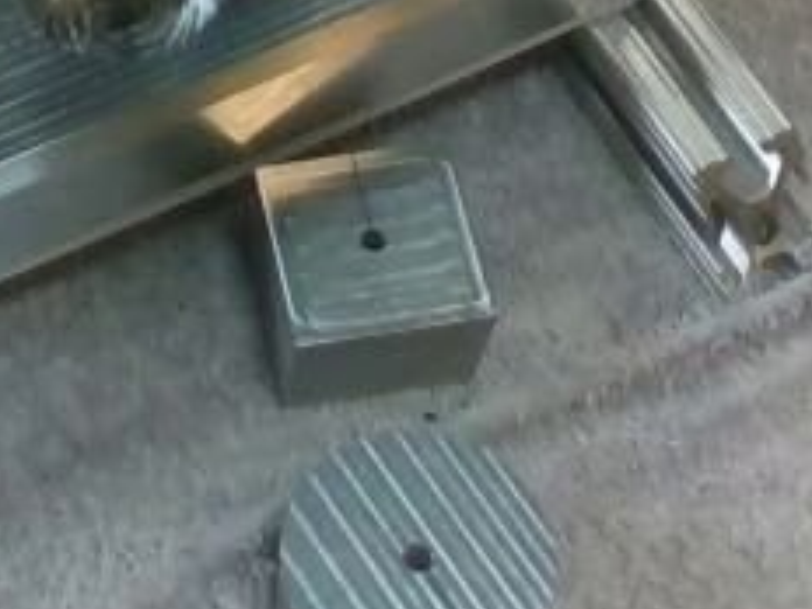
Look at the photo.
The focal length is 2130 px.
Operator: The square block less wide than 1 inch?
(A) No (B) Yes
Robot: A
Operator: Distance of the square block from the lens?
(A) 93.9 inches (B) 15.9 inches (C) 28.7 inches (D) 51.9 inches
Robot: B
